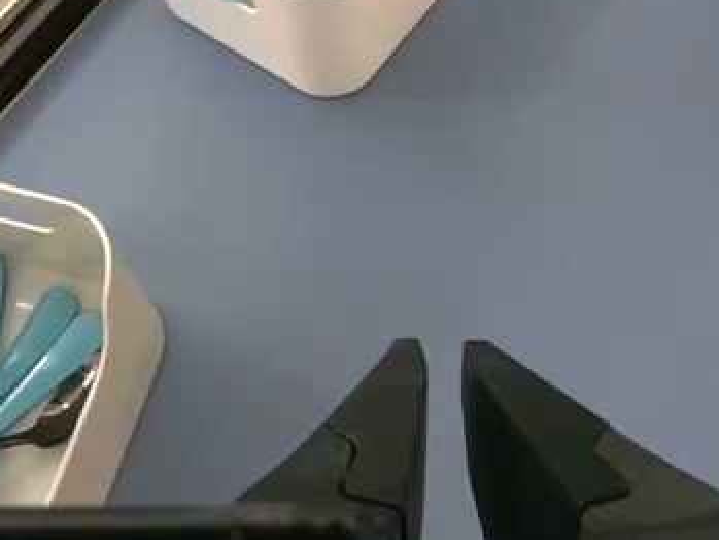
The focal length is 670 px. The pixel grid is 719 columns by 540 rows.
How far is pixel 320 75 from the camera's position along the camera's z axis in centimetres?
29.8

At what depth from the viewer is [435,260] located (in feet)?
0.939

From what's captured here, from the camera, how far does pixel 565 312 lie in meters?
0.275

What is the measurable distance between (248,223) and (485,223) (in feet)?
0.341

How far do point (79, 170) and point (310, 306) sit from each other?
12.7 cm

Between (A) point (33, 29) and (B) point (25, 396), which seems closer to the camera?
(B) point (25, 396)

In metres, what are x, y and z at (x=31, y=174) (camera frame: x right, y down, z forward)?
(-0.150, -0.044, 0.310)

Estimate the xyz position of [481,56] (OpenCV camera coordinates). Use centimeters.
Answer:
(5.9, -10.4, 31.9)

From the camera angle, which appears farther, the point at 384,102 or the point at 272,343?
the point at 384,102

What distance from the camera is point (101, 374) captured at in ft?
0.710

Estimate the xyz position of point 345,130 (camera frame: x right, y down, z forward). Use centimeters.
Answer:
(-0.6, -6.5, 30.9)

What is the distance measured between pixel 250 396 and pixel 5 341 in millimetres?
105

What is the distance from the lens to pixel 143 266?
29.2 cm

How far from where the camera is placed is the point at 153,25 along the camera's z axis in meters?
0.334

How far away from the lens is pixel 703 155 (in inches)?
11.64

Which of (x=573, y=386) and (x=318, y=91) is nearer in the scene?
(x=573, y=386)

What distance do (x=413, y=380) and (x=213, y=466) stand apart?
0.644 feet

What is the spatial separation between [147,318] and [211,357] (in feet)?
0.131

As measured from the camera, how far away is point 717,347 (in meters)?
0.267

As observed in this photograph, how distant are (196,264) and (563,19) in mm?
213

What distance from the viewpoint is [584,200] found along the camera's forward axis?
29.2cm
